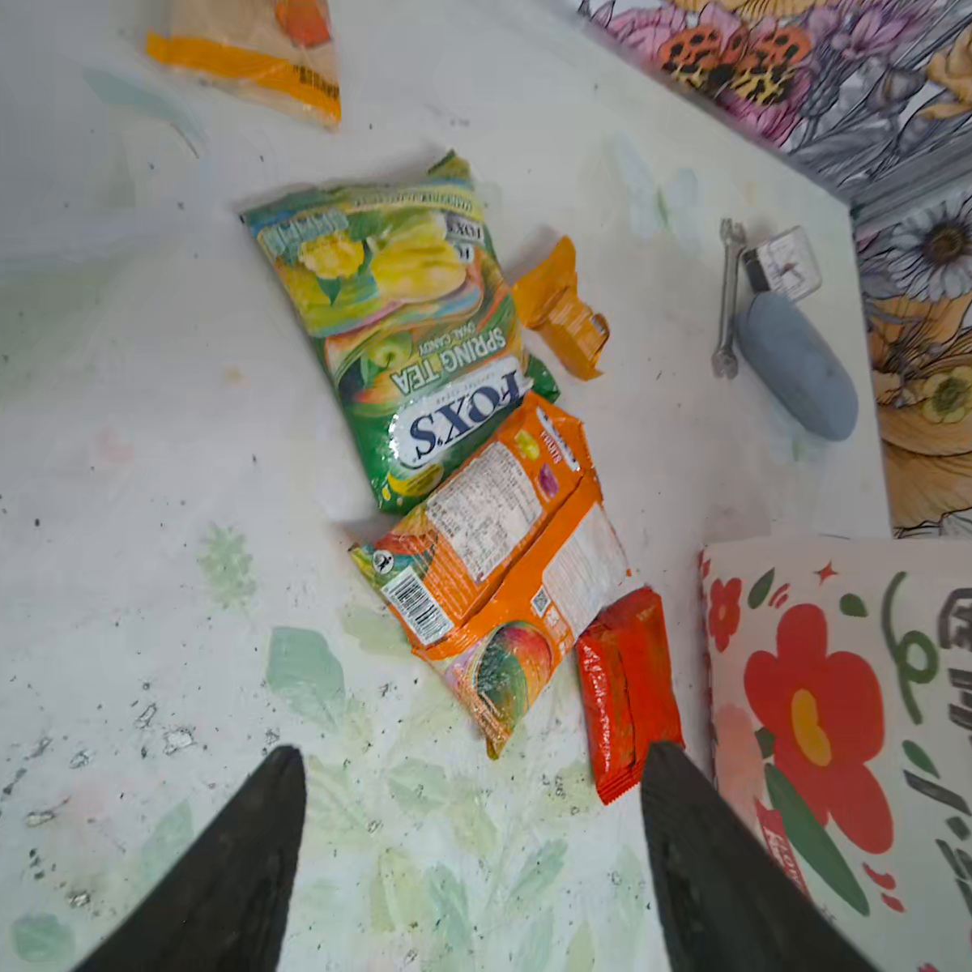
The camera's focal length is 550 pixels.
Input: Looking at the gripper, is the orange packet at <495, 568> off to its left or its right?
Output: From the hand's current position, the orange packet at <495, 568> is to the right.
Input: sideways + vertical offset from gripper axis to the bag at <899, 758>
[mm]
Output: To center the bag at <899, 758> on the tool axis, the gripper moves 185 millimetres right and 124 millimetres down.
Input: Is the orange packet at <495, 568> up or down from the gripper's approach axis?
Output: In the gripper frame, pointing straight at the orange packet at <495, 568> requires the gripper to move down.
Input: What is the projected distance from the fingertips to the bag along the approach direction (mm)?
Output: To be level with the bag, the gripper must still advance 95 millimetres.
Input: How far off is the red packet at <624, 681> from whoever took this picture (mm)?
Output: The red packet at <624, 681> has a depth from the camera of 335 millimetres.
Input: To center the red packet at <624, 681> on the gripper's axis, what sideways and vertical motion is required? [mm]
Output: Aligning the claw with the red packet at <624, 681> in the gripper's own frame takes 93 millimetres right and 172 millimetres down.
